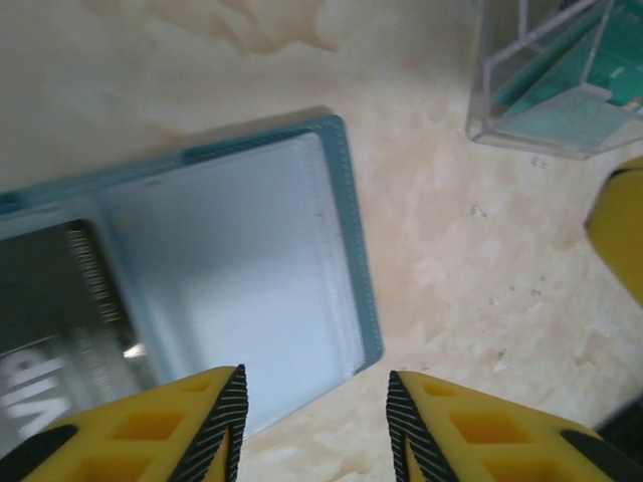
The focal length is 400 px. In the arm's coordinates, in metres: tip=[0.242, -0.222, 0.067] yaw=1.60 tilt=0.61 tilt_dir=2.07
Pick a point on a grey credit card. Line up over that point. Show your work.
Grey credit card: at (45, 312)
Where the gripper would land: (244, 324)
Error right in the image ≈ -0.055 m
Error up in the image ≈ 0.015 m
Image right, in the arm's axes = (cos(yaw), sin(yaw)) = (cos(1.60), sin(1.60)) = (-0.029, 1.000)
Image up, in the arm's axes = (-sin(yaw), cos(yaw)) = (-1.000, -0.029)
Move = error right × image right + error up × image up = -0.055 × (-0.029, 1.000) + 0.015 × (-1.000, -0.029) = (-0.013, -0.055) m
New position = tip + move = (0.242, -0.222) + (-0.013, -0.055) = (0.229, -0.277) m
Distance to move = √((-0.013)² + (-0.055)²) = 0.057 m
Lined up before moving (within 0.02 m)? 0.057 ≥ 0.02, so no
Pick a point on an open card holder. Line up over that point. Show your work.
Open card holder: at (262, 252)
Where the gripper would land: (244, 324)
Error right in the image ≈ 0.007 m
Error up in the image ≈ 0.024 m
Image right, in the arm's axes = (cos(yaw), sin(yaw)) = (cos(1.60), sin(1.60)) = (-0.029, 1.000)
Image up, in the arm's axes = (-sin(yaw), cos(yaw)) = (-1.000, -0.029)
Move = error right × image right + error up × image up = 0.007 × (-0.029, 1.000) + 0.024 × (-1.000, -0.029) = (-0.024, 0.006) m
New position = tip + move = (0.242, -0.222) + (-0.024, 0.006) = (0.218, -0.216) m
Distance to move = √((-0.024)² + 0.006²) = 0.025 m
Lined up before moving (within 0.02 m)? 0.025 ≥ 0.02, so no
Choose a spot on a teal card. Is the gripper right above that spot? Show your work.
Teal card: at (603, 60)
Where the gripper would land: (244, 324)
Error right in the image ≈ 0.145 m
Error up in the image ≈ 0.095 m
Image right, in the arm's axes = (cos(yaw), sin(yaw)) = (cos(1.60), sin(1.60)) = (-0.029, 1.000)
Image up, in the arm's axes = (-sin(yaw), cos(yaw)) = (-1.000, -0.029)
Move = error right × image right + error up × image up = 0.145 × (-0.029, 1.000) + 0.095 × (-1.000, -0.029) = (-0.099, 0.142) m
New position = tip + move = (0.242, -0.222) + (-0.099, 0.142) = (0.143, -0.080) m
Distance to move = √((-0.099)² + 0.142²) = 0.173 m
Lined up (within 0.02 m)? 0.173 ≥ 0.02, so no
